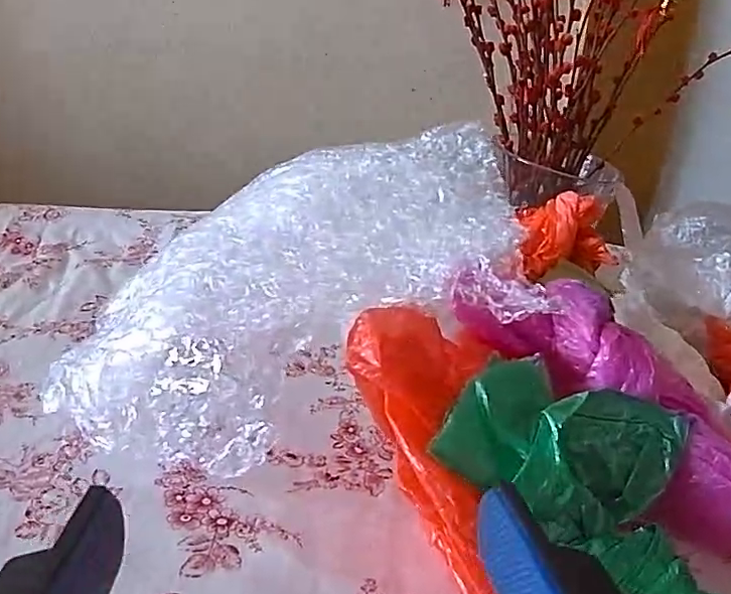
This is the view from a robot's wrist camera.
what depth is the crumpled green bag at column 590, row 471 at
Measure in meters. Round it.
From the viewpoint of this photo, the crumpled green bag at column 590, row 471 is 0.19 m away.
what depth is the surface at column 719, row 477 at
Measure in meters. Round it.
From the viewpoint of this photo, the surface at column 719, row 477 is 0.20 m away.
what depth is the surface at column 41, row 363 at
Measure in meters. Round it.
From the viewpoint of this photo, the surface at column 41, row 363 is 0.25 m away.
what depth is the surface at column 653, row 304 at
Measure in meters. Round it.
From the viewpoint of this photo, the surface at column 653, row 304 is 0.32 m away.
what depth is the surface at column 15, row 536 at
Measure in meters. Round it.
From the viewpoint of this photo, the surface at column 15, row 536 is 0.17 m away.
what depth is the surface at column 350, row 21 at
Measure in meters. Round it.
From the viewpoint of this photo, the surface at column 350, row 21 is 0.74 m away.
